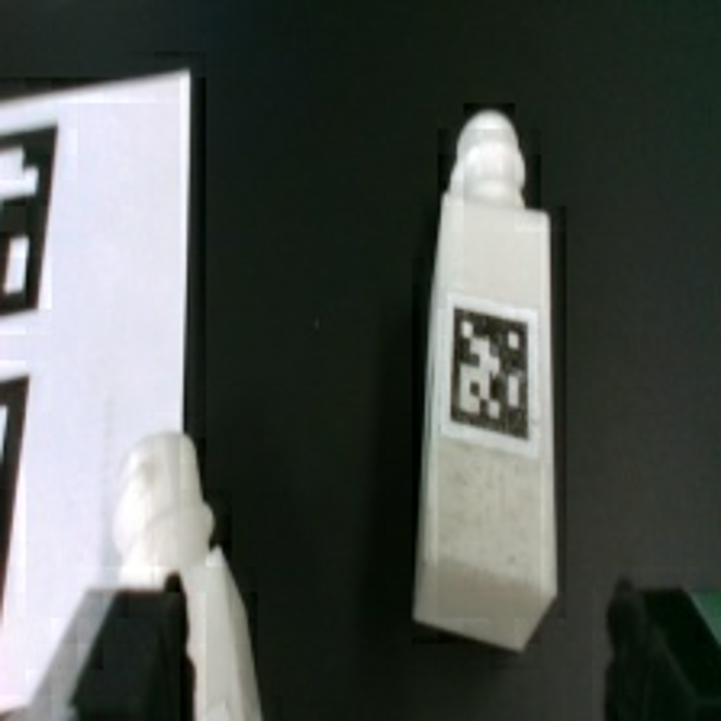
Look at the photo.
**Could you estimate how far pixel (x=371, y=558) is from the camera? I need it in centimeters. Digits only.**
14.9

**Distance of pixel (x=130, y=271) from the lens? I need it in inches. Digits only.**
7.0

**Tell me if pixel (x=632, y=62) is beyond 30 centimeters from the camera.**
No

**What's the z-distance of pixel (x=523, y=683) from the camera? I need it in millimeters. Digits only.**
139

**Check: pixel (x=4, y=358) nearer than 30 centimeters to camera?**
Yes

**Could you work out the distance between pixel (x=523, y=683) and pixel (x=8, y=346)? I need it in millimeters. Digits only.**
172

